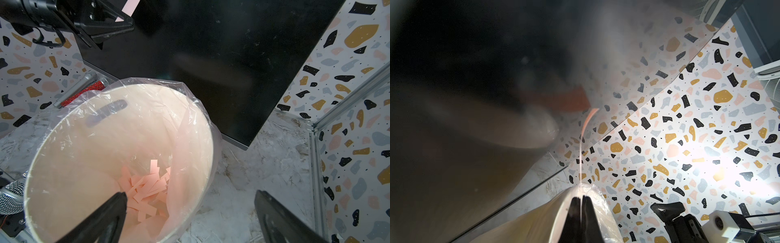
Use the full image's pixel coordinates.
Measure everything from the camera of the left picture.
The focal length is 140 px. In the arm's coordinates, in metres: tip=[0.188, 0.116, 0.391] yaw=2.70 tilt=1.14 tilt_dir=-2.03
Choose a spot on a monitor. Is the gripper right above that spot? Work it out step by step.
Monitor: at (210, 53)
Going straight down, the gripper lands at: (190, 213)
Error right in the image: about 0.032 m
Error up in the image: about 0.225 m
Image right, in the arm's axes = (cos(yaw), sin(yaw)) = (cos(2.70), sin(2.70)) = (-0.904, 0.427)
Image up, in the arm's axes = (-sin(yaw), cos(yaw)) = (-0.427, -0.904)
Move = error right * image right + error up * image up = 0.032 * (-0.904, 0.427) + 0.225 * (-0.427, -0.904) = (-0.125, -0.190) m
Target = tip + move = (0.188, 0.116) + (-0.125, -0.190) = (0.063, -0.074) m
Distance to move = sqrt((-0.125)^2 + (-0.190)^2) = 0.227 m
Lined up (within 0.02 m)? 0.227 >= 0.02, so no
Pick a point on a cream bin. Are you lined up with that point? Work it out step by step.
Cream bin: at (63, 126)
Going straight down, the gripper lands at: (190, 213)
Error right in the image: about -0.214 m
Error up in the image: about 0.113 m
Image right, in the arm's axes = (cos(yaw), sin(yaw)) = (cos(2.70), sin(2.70)) = (-0.904, 0.427)
Image up, in the arm's axes = (-sin(yaw), cos(yaw)) = (-0.427, -0.904)
Move = error right * image right + error up * image up = -0.214 * (-0.904, 0.427) + 0.113 * (-0.427, -0.904) = (0.145, -0.194) m
Target = tip + move = (0.188, 0.116) + (0.145, -0.194) = (0.333, -0.078) m
Distance to move = sqrt(0.145^2 + (-0.194)^2) = 0.242 m
Lined up (within 0.02 m)? 0.242 >= 0.02, so no
